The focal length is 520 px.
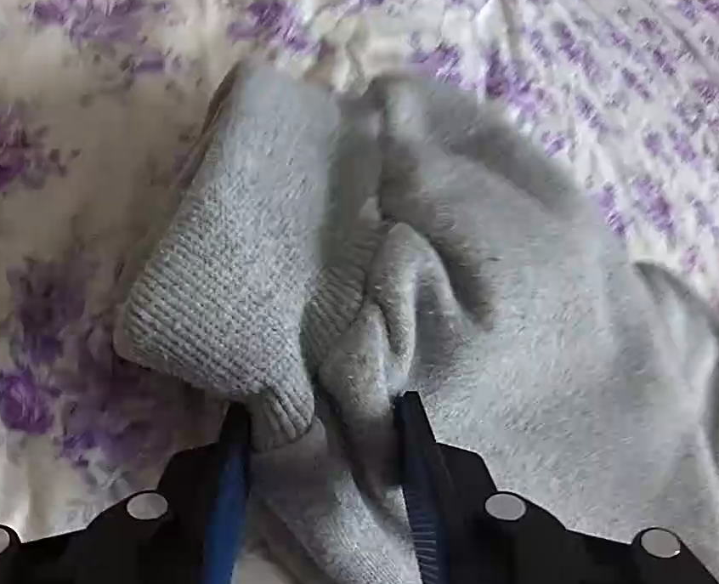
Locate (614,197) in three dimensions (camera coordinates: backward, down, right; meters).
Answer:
(-0.343, -0.067, 0.186)

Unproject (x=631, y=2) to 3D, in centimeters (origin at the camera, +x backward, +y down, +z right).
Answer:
(-58.4, -40.3, 39.3)

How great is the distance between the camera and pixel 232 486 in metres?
0.090

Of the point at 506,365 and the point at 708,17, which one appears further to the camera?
the point at 708,17

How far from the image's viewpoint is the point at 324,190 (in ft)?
0.417

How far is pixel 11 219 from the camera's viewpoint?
0.140 meters

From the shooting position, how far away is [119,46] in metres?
0.191

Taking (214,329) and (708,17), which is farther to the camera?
(708,17)

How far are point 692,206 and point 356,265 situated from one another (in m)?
0.430

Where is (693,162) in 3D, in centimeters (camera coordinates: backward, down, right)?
(-46.3, -13.4, 35.7)

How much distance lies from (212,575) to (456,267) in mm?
94

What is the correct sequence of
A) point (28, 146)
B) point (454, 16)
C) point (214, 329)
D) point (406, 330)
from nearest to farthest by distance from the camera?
point (214, 329) → point (406, 330) → point (28, 146) → point (454, 16)

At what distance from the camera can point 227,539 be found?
0.080m

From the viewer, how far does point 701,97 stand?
1.926 ft

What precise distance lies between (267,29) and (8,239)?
0.544 feet

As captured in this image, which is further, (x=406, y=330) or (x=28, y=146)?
(x=28, y=146)

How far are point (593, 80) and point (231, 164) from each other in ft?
1.391

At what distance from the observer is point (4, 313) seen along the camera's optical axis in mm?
129

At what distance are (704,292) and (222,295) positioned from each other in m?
0.400

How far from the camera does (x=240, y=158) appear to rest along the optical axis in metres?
0.114

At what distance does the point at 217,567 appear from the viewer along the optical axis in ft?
0.230

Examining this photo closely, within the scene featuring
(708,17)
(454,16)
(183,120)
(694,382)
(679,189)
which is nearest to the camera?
(183,120)

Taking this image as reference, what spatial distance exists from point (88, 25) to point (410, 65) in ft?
0.553
